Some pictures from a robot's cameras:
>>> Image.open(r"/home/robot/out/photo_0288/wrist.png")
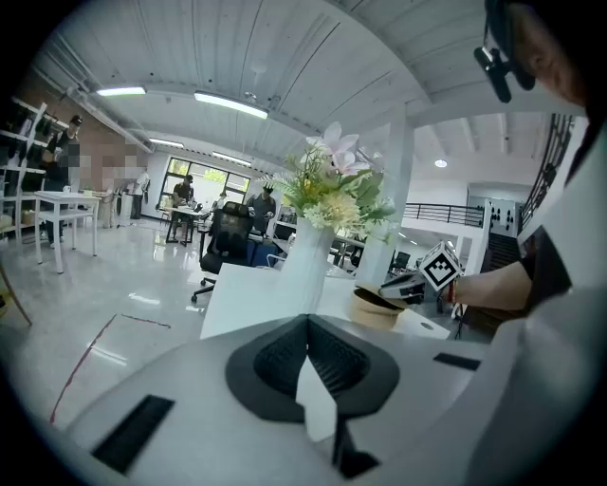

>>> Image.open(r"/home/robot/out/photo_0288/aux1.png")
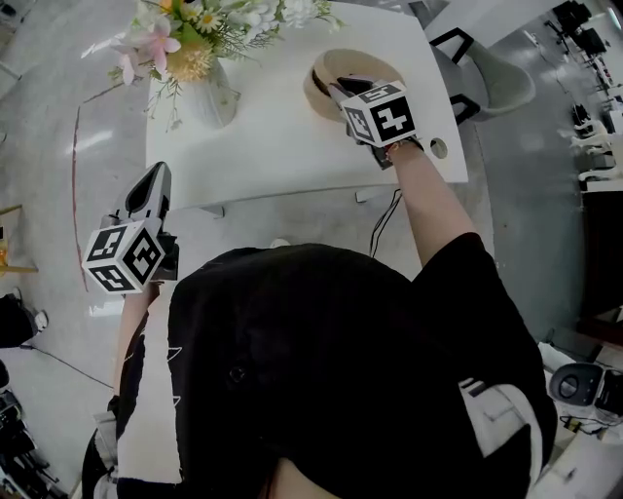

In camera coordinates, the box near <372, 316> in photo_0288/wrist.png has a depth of 0.3 meters.
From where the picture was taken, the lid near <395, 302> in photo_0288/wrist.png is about 0.3 meters away.
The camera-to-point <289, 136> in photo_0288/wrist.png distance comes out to 2.7 meters.
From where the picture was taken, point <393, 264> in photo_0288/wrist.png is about 4.9 meters away.
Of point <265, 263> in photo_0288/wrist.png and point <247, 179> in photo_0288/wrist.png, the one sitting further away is point <247, 179> in photo_0288/wrist.png.
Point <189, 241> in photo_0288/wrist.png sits 3.0 meters from the camera.
